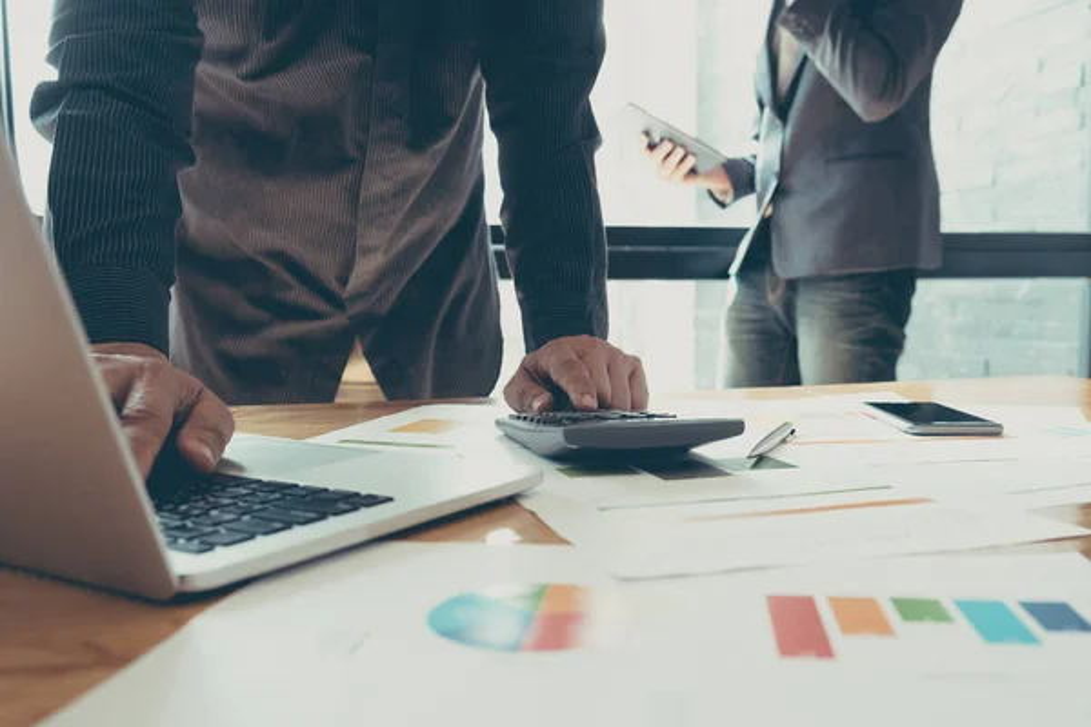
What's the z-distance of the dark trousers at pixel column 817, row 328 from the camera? 2274mm
